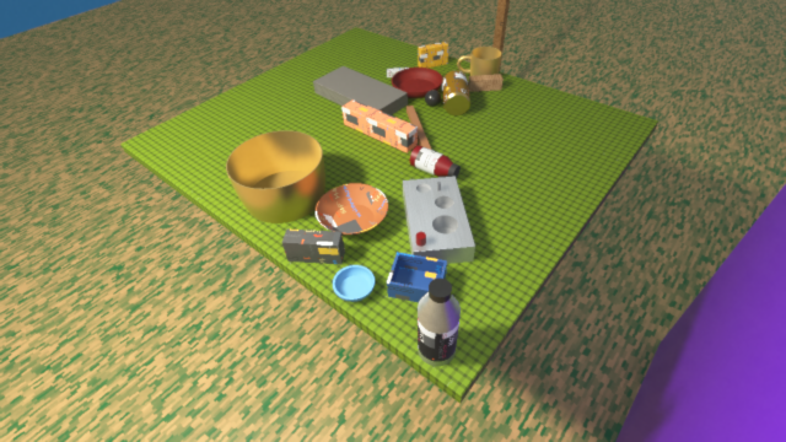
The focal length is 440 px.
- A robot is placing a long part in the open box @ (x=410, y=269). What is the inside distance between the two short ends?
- 7.9 centimeters
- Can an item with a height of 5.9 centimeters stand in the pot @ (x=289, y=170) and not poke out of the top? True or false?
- true
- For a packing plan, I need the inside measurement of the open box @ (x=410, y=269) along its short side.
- 5.9 centimeters
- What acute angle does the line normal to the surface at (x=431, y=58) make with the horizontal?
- 0°
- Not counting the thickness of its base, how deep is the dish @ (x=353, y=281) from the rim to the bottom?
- 1.6 centimeters
